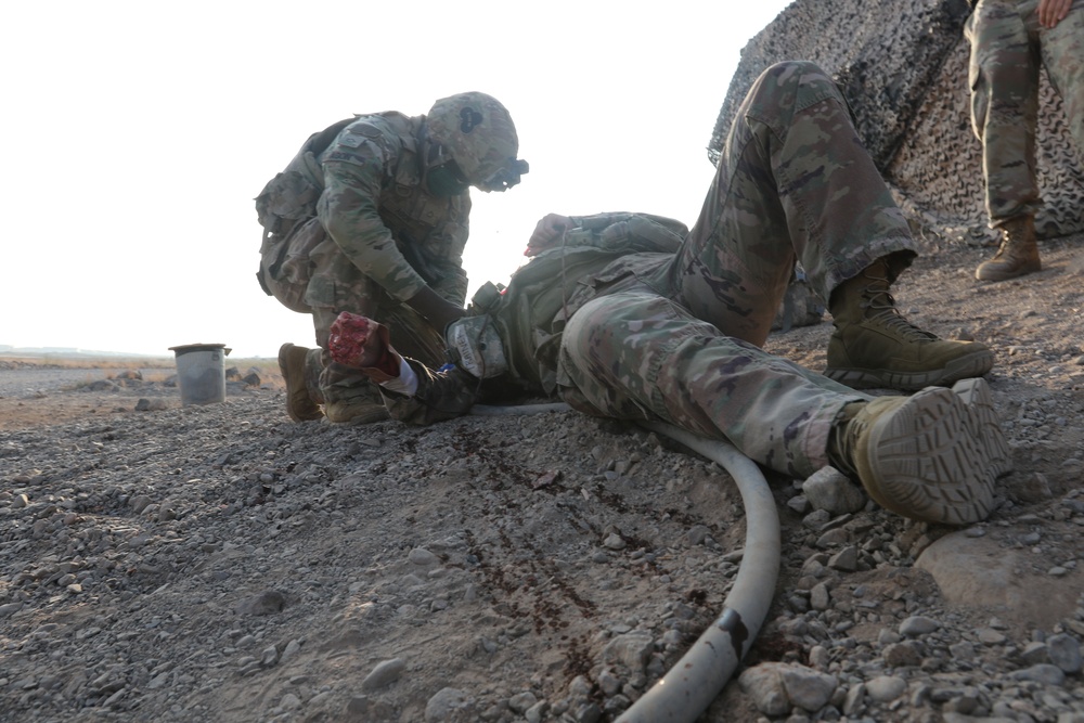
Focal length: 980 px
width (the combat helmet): 0.26 m
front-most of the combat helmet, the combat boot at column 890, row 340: the combat boot
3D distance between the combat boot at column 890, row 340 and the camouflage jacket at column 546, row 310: 0.69 m
